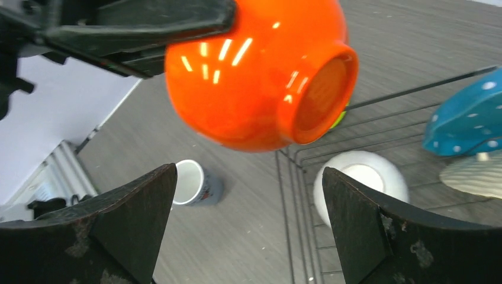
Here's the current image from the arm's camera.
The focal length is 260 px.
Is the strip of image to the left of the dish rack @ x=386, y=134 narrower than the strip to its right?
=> no
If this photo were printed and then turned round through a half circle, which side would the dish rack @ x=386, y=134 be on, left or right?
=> left
